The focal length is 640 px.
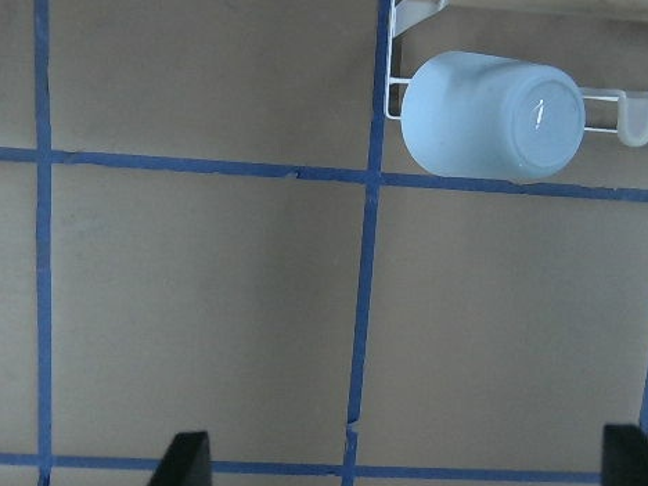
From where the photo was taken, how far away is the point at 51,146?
0.469 meters

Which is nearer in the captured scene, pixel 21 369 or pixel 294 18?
pixel 294 18

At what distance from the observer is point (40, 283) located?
19.33 inches

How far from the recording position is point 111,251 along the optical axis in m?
0.487

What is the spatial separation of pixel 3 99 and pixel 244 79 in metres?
0.170

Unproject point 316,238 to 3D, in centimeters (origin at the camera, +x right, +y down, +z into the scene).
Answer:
(-0.6, -0.3, 48.7)

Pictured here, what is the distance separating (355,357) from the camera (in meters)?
0.509

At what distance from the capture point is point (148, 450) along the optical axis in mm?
523

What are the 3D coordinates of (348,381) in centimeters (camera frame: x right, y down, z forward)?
(1.9, 10.9, 51.3)

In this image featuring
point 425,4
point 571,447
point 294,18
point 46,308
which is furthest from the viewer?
point 571,447

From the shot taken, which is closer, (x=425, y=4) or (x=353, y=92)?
(x=425, y=4)

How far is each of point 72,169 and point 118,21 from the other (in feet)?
0.364

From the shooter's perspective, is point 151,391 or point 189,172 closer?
point 189,172

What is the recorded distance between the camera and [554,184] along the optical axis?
481 millimetres

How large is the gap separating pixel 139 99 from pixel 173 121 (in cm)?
2.8

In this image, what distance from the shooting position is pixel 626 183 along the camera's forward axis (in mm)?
482

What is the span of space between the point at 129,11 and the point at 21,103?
0.101 meters

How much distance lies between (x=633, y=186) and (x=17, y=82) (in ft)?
1.506

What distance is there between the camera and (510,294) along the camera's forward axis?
50.0cm

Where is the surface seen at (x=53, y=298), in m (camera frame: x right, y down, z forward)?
(-0.202, 0.041, 0.494)

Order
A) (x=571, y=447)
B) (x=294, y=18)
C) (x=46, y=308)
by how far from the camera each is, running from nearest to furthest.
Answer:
(x=294, y=18)
(x=46, y=308)
(x=571, y=447)

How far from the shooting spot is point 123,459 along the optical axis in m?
0.524

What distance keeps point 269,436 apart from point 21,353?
0.199m
